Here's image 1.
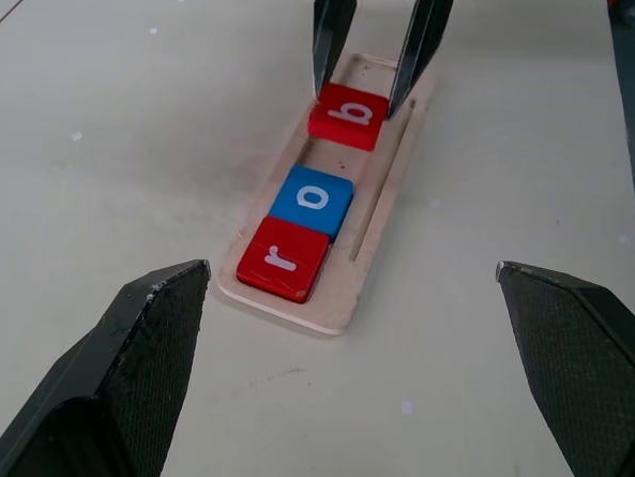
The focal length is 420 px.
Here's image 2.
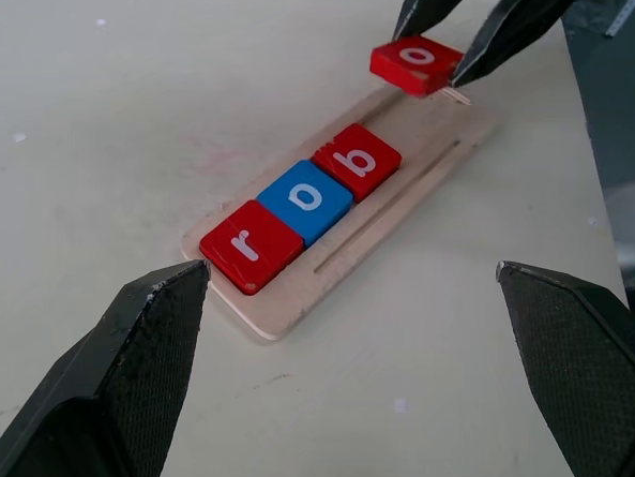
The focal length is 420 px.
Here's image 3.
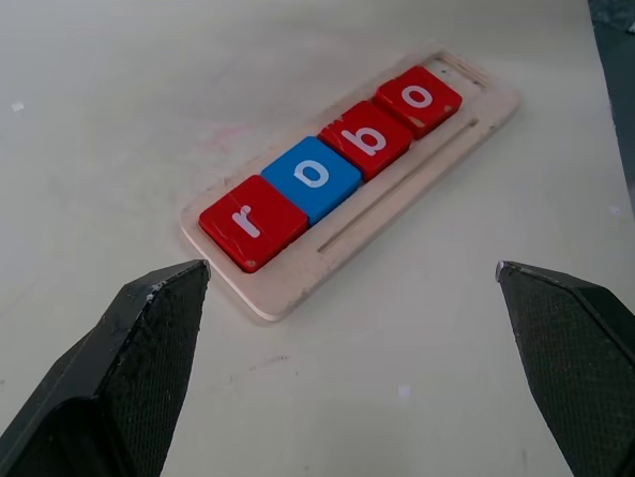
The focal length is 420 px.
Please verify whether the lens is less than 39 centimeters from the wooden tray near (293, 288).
Yes.
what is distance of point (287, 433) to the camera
13.7 centimeters.
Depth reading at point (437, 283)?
16.8 centimeters.
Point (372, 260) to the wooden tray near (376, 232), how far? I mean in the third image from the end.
1.2 centimeters.
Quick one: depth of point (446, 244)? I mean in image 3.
17.8 centimeters.
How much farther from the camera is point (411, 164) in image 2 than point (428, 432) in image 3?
6.9 centimeters.
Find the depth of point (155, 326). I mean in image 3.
7.2 centimeters.
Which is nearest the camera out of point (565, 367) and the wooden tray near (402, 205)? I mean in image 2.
Point (565, 367).
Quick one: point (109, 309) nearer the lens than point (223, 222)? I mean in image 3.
Yes.
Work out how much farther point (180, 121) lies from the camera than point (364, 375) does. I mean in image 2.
5.8 centimeters.
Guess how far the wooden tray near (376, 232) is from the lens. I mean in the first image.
19.3 centimeters.
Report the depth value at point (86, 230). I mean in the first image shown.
19.7 centimeters.
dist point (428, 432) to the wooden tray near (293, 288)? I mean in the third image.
6.8 centimeters.
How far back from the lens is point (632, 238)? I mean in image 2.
34.4 centimeters.
